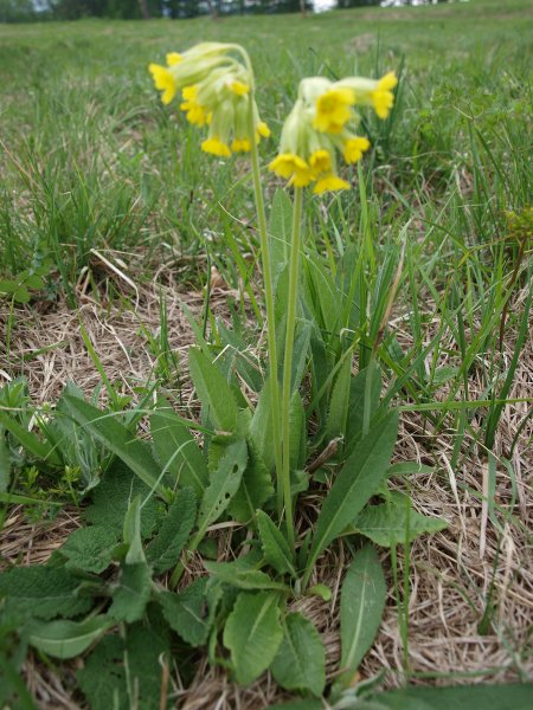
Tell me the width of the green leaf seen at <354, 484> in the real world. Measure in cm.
1.6
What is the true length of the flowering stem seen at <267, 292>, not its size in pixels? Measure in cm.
18.2
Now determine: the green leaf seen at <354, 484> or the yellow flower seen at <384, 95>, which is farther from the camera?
green leaf
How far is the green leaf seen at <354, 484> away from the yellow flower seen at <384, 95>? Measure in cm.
15.7
